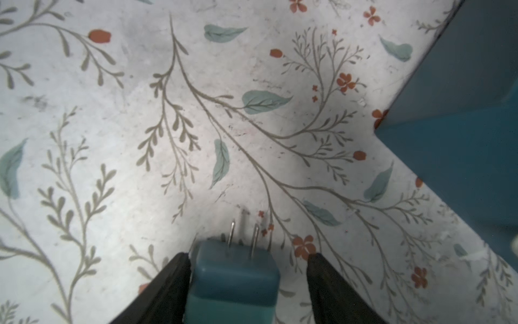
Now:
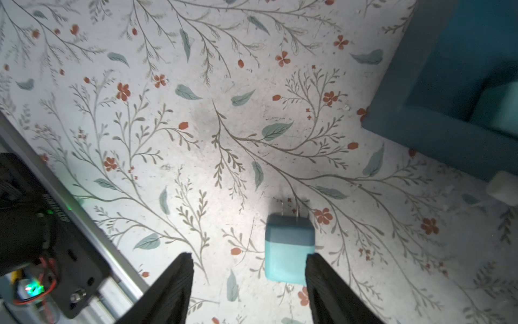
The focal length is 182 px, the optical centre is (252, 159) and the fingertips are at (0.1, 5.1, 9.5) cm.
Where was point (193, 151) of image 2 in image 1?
[109, 90]
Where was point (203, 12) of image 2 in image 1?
out of view
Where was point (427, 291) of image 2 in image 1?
out of view
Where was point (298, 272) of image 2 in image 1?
out of view
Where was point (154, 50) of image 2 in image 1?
out of view
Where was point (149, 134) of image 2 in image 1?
[14, 25]
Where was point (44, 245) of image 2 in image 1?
out of view
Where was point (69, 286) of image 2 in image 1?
out of view
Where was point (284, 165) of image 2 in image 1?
[265, 157]
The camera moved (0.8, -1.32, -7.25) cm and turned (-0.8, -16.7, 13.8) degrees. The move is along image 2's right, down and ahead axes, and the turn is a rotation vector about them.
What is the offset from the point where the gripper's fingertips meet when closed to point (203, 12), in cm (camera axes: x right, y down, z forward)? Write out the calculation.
In image 1: out of view, so can't triangulate
Depth ≈ 19.4 cm
Right of the camera ≈ -5.2 cm
Down from the camera ≈ -14.7 cm
Offset = (right, down, depth) − fingertips = (-5.2, -14.7, 19.4) − (0.1, 5.1, 9.5) = (-5.3, -19.8, 9.9) cm
Between the fingers? no
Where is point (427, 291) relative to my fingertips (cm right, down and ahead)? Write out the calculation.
In image 1: out of view, so can't triangulate
Depth ≈ 15.8 cm
Right of the camera ≈ 15.3 cm
Down from the camera ≈ 10.7 cm
Offset = (right, down, depth) − fingertips = (15.3, 10.7, 15.8) − (0.1, 5.1, 9.5) = (15.2, 5.6, 6.3) cm
Between the fingers? no
